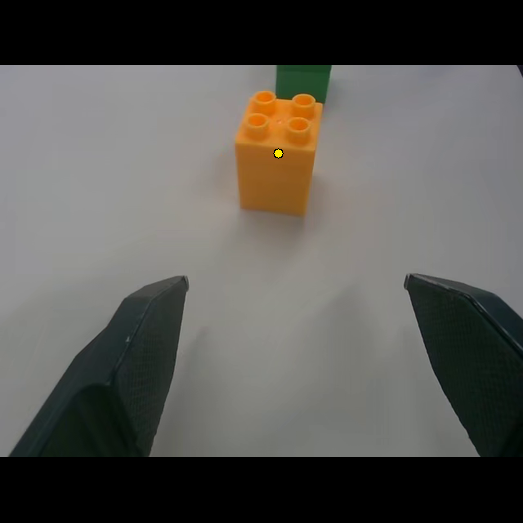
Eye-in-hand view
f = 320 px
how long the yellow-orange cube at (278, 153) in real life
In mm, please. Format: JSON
{"estimate_mm": 48}
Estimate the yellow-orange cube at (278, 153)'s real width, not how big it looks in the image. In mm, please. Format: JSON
{"estimate_mm": 31}
